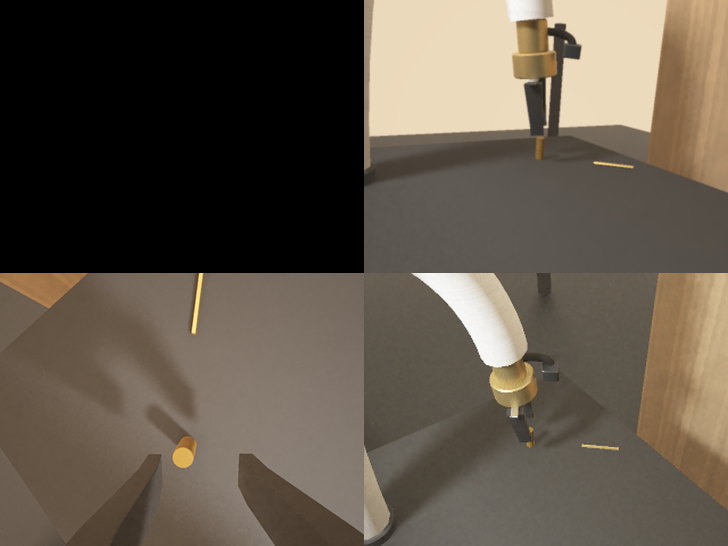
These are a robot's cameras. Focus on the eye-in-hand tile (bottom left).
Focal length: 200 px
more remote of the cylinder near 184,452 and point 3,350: point 3,350
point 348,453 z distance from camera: 177 millimeters
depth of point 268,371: 181 millimeters
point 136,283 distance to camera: 191 millimeters
